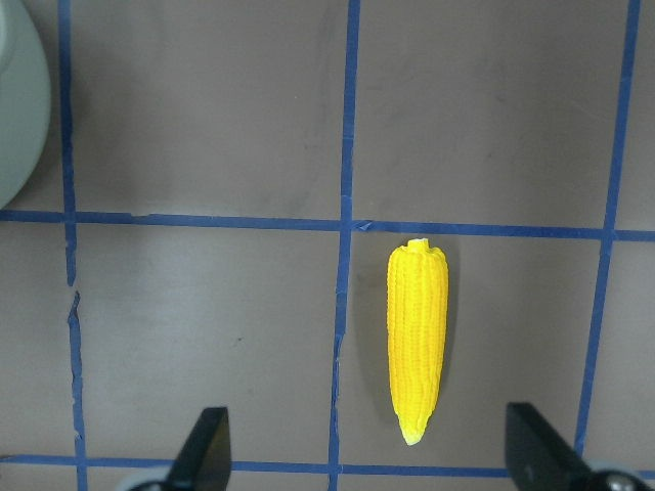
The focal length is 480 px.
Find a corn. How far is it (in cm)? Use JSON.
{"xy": [417, 273], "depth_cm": 38.5}
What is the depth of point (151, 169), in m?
0.411
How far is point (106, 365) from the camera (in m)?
0.439
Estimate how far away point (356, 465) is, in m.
0.458
